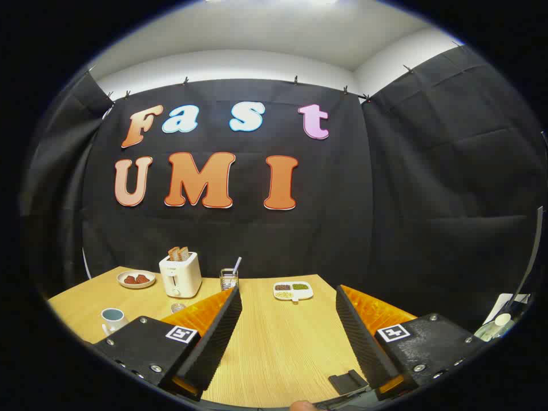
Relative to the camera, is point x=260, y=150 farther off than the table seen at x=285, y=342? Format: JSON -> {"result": true}
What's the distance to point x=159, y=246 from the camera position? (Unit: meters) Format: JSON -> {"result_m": 0.840}
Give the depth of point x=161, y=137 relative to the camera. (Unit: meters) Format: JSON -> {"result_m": 0.896}
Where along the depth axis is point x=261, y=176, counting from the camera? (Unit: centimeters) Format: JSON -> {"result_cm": 91.1}
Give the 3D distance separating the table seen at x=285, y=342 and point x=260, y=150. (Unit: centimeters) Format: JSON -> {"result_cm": 92.6}
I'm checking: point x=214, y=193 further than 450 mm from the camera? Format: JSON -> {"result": true}
